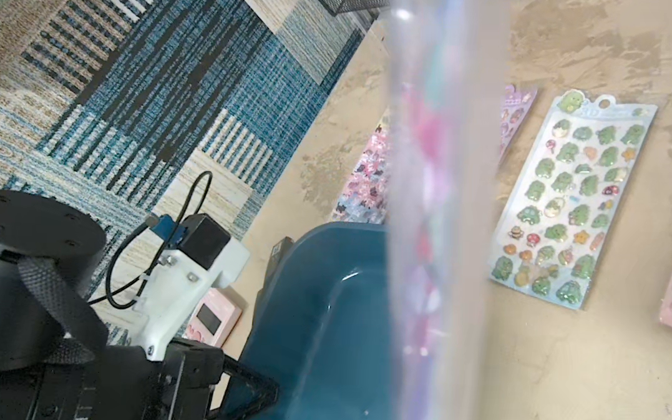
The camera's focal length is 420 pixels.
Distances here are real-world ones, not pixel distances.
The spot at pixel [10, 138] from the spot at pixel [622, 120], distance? Between the spot at pixel [10, 138] and the spot at pixel [622, 120], the distance is 26 inches.
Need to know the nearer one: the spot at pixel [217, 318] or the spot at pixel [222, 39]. Of the two, the spot at pixel [217, 318] and the spot at pixel [222, 39], the one nearest the camera is the spot at pixel [217, 318].
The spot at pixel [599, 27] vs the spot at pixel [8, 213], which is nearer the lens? Depth-wise, of the spot at pixel [599, 27] and the spot at pixel [8, 213], the nearer is the spot at pixel [8, 213].
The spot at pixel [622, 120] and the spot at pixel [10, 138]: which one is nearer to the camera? For the spot at pixel [622, 120] versus the spot at pixel [10, 138], closer to the camera is the spot at pixel [622, 120].
